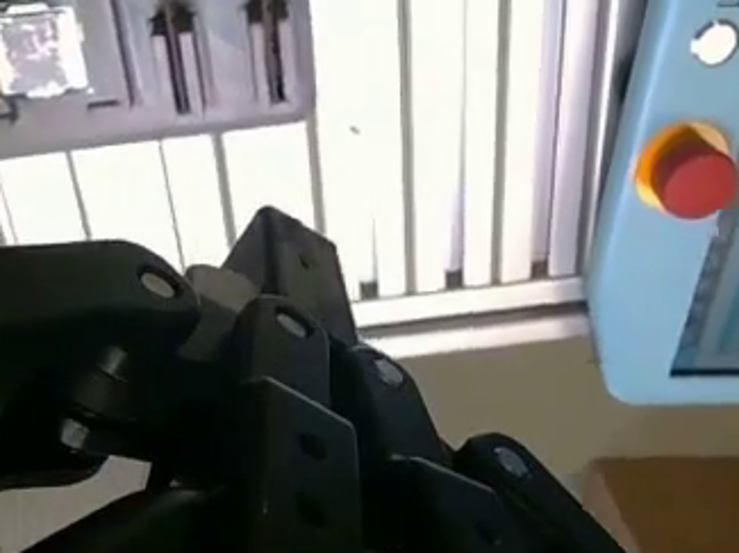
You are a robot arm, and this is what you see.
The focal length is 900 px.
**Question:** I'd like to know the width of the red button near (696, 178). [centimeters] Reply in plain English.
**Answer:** The breadth of the red button near (696, 178) is about 2.9 centimetres.

